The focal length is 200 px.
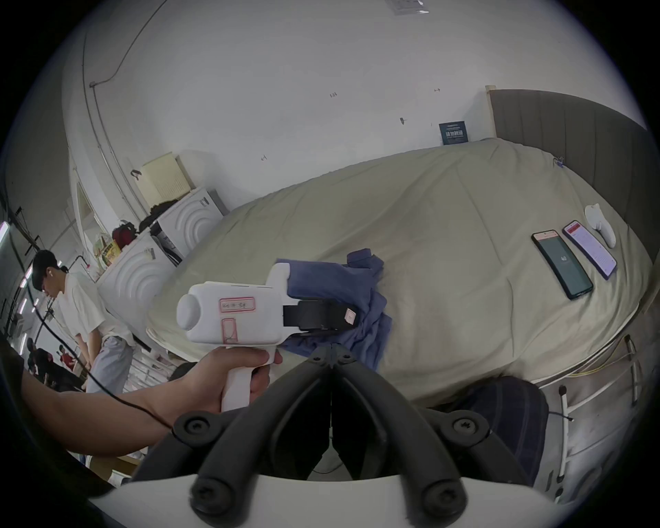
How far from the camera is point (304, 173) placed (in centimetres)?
128.7

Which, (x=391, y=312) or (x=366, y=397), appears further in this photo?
(x=391, y=312)

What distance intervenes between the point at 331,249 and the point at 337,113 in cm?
101.7

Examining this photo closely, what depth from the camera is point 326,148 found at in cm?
113.6

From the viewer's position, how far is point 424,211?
17.38 inches

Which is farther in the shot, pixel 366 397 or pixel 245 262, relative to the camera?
pixel 245 262

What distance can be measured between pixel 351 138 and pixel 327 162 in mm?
234

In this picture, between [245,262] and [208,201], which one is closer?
[245,262]

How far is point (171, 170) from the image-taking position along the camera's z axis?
1.24 m

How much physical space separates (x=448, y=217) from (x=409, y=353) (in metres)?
0.32

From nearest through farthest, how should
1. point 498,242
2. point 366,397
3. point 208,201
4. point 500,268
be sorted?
1. point 366,397
2. point 500,268
3. point 498,242
4. point 208,201

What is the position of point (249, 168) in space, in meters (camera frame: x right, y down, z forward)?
(-0.631, -0.756, 1.331)

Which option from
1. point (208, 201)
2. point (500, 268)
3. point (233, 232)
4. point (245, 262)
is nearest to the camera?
point (500, 268)

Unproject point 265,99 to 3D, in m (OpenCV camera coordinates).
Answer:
(-0.429, -1.097, 0.945)

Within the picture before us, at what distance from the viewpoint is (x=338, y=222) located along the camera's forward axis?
21.90 inches

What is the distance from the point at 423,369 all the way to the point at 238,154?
5.481 feet

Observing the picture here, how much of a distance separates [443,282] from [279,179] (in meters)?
1.39

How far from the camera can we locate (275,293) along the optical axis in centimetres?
20.1

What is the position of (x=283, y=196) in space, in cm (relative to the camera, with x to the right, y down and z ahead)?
(-27.0, -39.5, 107.6)

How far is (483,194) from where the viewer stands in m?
0.39

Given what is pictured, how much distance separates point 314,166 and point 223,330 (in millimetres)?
1311

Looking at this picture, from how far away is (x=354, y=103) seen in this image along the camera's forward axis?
2.955 ft

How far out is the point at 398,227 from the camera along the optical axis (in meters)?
0.43
